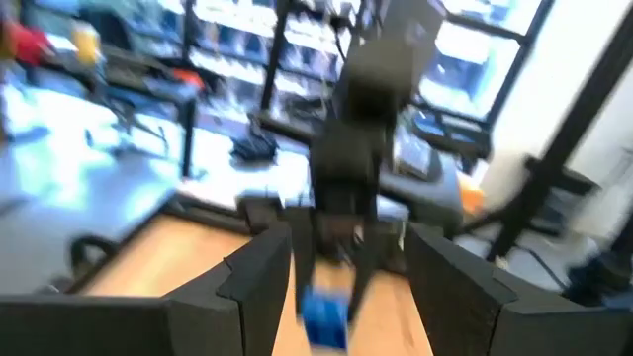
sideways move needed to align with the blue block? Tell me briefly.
Close to 7 millimeters left.
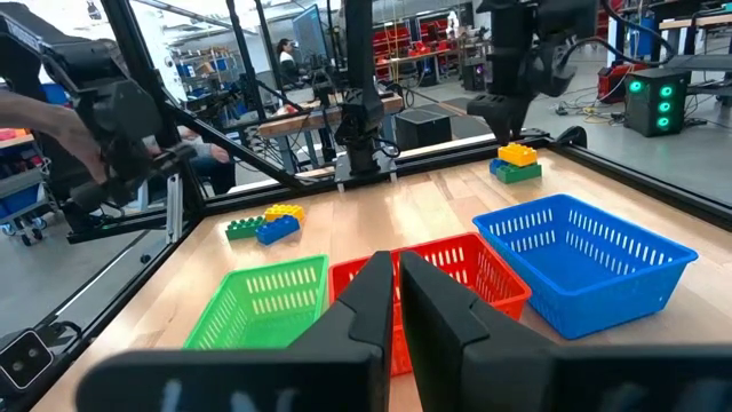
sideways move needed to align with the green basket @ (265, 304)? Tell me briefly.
Close to 117 millimeters left.
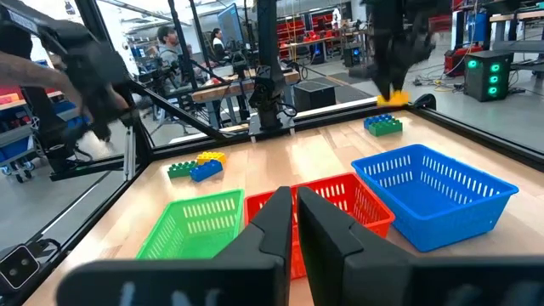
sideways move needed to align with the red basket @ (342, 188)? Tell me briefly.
Close to 87 millimeters right.
